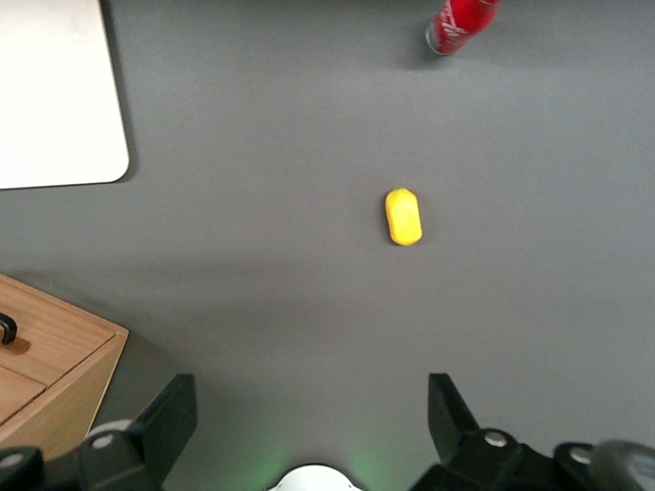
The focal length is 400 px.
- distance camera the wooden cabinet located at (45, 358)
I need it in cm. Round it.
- 51 cm
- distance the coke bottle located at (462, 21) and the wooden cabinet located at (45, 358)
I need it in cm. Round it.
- 64 cm
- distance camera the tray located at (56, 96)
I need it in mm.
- 542 mm
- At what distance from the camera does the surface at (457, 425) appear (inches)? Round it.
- 4 in
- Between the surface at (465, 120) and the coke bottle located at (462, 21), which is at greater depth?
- The surface at (465, 120)
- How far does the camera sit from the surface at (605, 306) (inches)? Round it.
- 24 in
